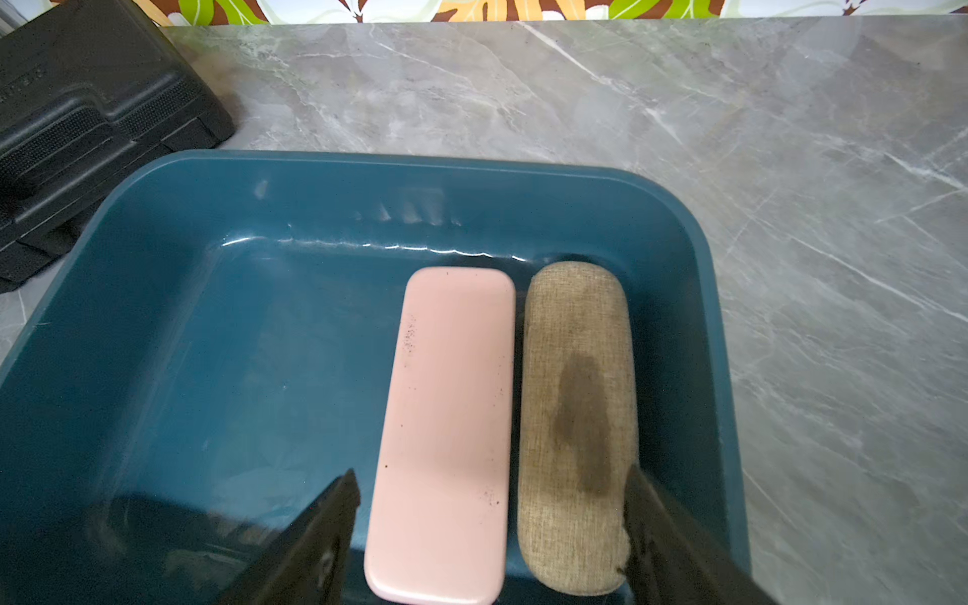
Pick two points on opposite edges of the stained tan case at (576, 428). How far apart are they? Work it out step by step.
Actual size: about 6.0 cm
Edge pixels: (520, 426), (638, 431)
Size in pixels = sqrt((638 - 520)^2 + (431 - 426)^2) = 118 px
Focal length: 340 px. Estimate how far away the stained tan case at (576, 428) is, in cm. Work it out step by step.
Depth = focal length * actual size / size in pixels = 340 * 6.0 / 118 = 17.3 cm
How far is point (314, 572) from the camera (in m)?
0.080
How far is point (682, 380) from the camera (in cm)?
16.7
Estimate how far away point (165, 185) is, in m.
0.222
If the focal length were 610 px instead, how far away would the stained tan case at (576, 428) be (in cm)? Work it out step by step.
Depth = focal length * actual size / size in pixels = 610 * 6.0 / 118 = 31.0 cm
